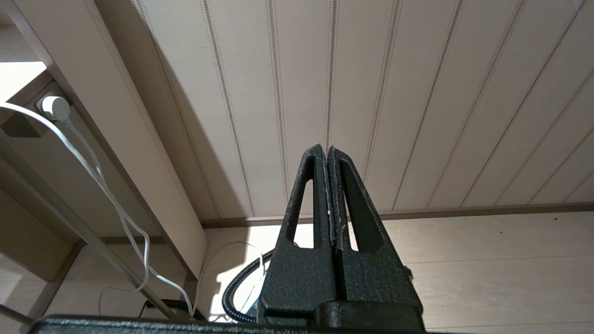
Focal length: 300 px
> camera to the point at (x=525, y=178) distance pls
roughly 86 cm
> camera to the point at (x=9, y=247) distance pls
roughly 81 cm
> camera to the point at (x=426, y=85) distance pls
roughly 63 cm
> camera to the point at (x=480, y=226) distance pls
roughly 94 cm
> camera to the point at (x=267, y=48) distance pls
roughly 58 cm
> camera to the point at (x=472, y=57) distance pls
roughly 58 cm
